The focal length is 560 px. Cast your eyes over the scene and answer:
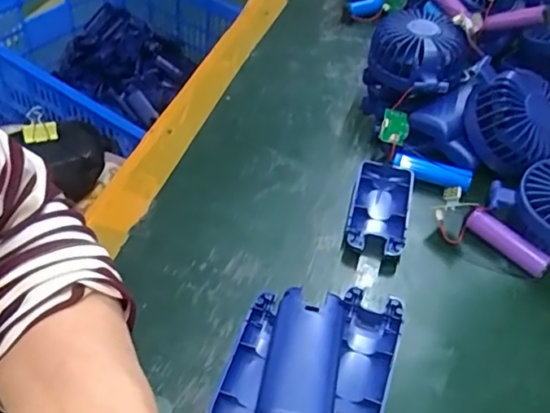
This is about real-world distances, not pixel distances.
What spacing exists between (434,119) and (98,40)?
1246mm

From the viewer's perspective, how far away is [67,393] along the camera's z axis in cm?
23.9

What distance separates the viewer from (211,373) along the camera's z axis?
0.352 m

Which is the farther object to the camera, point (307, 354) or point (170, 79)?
point (170, 79)

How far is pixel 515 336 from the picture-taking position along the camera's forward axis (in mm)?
387

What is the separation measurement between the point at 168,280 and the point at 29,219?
0.118 m

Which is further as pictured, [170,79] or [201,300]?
[170,79]

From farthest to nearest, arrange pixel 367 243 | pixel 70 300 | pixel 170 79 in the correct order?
1. pixel 170 79
2. pixel 367 243
3. pixel 70 300

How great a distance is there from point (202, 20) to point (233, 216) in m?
1.093

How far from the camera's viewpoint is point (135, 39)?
149.2 centimetres

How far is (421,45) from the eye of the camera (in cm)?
49.9

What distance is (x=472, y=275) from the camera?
1.385ft

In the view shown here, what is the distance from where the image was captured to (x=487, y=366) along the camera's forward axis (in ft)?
1.222

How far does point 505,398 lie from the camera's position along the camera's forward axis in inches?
14.06

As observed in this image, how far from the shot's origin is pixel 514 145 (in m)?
0.449

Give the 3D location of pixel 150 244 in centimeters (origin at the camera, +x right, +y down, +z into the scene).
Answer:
(-9.3, 2.9, 42.3)

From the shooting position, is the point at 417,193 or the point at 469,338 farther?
the point at 417,193

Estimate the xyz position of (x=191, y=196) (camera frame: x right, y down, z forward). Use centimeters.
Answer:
(-6.8, -0.8, 45.8)

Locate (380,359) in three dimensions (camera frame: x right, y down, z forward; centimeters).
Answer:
(6.8, 9.9, 36.1)

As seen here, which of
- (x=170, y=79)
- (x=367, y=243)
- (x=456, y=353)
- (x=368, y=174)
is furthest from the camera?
(x=170, y=79)

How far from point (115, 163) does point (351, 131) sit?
1.309ft

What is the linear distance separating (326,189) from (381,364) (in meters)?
0.164

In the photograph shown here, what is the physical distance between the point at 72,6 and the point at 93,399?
4.797ft
